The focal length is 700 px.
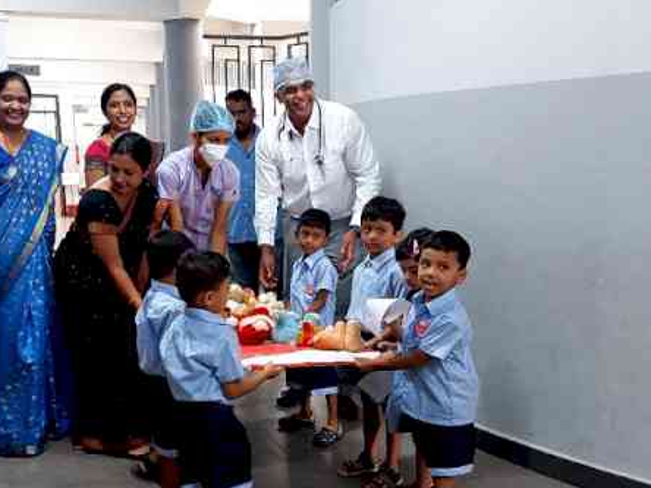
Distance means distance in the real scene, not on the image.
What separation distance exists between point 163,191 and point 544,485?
6.03 ft

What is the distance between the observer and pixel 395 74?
3.01 meters

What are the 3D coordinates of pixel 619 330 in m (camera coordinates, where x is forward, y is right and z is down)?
(2.28, 0.93, 0.27)

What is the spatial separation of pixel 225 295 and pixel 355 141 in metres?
1.26

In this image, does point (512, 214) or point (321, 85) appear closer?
point (512, 214)

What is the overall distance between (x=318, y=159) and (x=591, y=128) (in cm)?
106

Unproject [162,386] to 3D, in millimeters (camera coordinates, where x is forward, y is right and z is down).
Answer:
(2101, -501, 435)

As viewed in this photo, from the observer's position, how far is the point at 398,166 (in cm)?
309

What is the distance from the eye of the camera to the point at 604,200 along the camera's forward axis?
7.44 ft

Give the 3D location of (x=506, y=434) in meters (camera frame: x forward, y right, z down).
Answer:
(2.66, 0.67, 0.71)

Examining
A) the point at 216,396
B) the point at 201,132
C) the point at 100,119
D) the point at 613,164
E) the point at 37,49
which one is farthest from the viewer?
the point at 100,119

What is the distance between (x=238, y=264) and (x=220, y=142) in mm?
792

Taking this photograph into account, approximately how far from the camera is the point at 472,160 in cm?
267

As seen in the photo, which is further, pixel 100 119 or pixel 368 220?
pixel 100 119

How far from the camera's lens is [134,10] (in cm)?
711

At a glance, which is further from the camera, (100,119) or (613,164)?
(100,119)

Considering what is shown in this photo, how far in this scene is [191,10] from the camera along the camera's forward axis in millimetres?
7202

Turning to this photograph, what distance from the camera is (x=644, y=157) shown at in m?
2.17

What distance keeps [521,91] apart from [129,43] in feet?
29.1

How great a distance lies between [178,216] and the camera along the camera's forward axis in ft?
9.34

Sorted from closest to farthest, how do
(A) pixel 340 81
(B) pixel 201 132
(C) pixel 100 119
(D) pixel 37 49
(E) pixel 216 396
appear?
1. (E) pixel 216 396
2. (B) pixel 201 132
3. (A) pixel 340 81
4. (D) pixel 37 49
5. (C) pixel 100 119

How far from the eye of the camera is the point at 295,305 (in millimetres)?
2870

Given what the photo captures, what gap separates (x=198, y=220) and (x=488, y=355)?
130 centimetres
